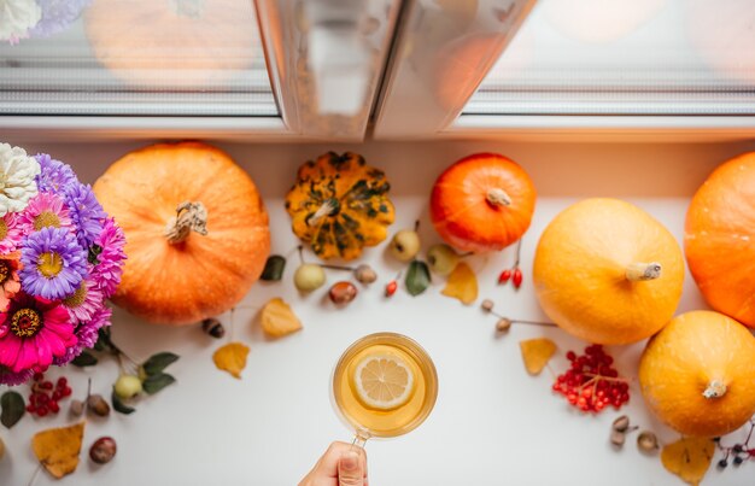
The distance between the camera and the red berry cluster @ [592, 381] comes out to 108.4cm.
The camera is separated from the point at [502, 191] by 100.9cm.
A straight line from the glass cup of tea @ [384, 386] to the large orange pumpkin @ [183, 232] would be 23.3cm long.
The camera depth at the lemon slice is 93.3cm.
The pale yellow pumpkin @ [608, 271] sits 97.8cm from the camera.
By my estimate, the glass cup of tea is 93.1cm from the camera.
